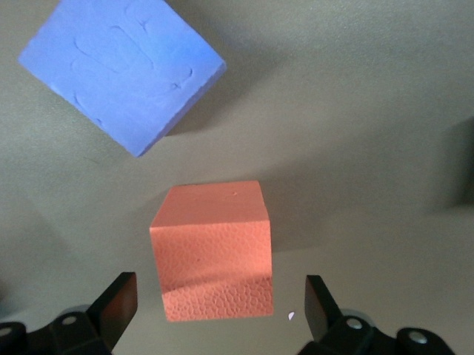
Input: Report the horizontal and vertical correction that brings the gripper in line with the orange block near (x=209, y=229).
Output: 0.2 inches to the left / 1.6 inches up
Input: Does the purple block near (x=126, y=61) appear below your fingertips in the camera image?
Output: no
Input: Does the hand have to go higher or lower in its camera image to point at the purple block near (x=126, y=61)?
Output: up
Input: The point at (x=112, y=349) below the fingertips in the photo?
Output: yes
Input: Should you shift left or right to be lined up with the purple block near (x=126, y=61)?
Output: left
